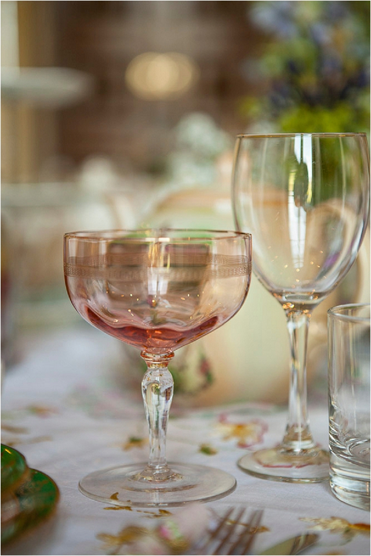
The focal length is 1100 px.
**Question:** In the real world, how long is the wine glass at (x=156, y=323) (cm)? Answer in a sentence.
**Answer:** The span of the wine glass at (x=156, y=323) along its longest direction is 13.1cm.

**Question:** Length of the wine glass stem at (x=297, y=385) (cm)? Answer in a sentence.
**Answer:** The estimate for the length of the wine glass stem at (x=297, y=385) is 7.5cm.

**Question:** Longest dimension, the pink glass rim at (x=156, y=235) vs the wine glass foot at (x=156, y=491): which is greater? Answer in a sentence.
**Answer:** For the pink glass rim at (x=156, y=235) versus the wine glass foot at (x=156, y=491), the larger object is the pink glass rim.

